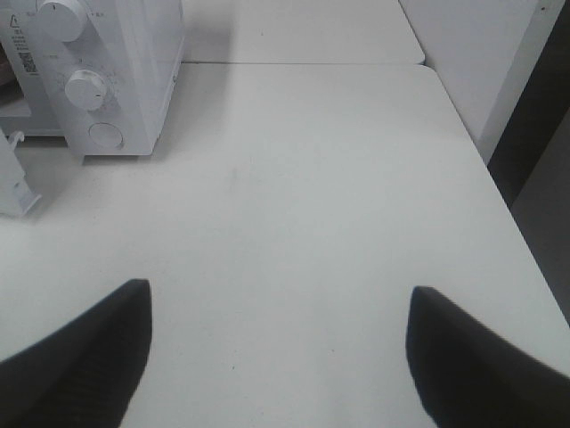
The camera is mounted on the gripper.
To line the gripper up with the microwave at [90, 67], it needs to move 185 mm to the left.
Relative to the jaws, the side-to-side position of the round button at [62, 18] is 187 mm to the left.
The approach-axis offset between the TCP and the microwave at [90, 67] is 356 mm.
